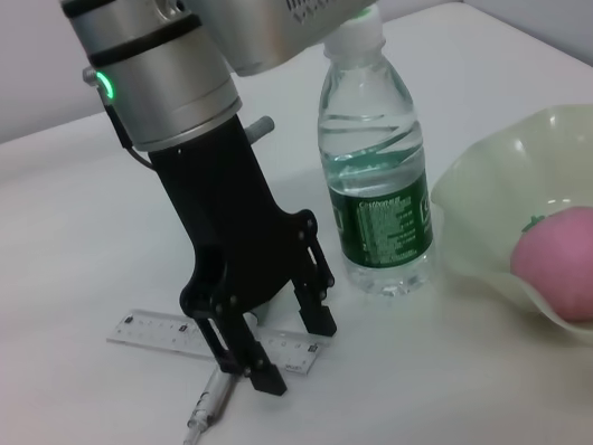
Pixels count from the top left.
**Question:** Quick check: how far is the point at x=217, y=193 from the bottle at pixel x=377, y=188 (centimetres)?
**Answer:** 11.2 centimetres.

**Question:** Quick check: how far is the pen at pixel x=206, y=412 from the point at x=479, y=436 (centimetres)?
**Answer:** 14.6 centimetres.

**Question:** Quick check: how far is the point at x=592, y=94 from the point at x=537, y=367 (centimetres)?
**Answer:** 31.2 centimetres.

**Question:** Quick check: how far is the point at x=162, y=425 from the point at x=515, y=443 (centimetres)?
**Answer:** 19.1 centimetres.

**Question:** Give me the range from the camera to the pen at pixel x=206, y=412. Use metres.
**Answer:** 0.376 metres.

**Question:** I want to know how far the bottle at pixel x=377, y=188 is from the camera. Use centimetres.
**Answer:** 38.0 centimetres.

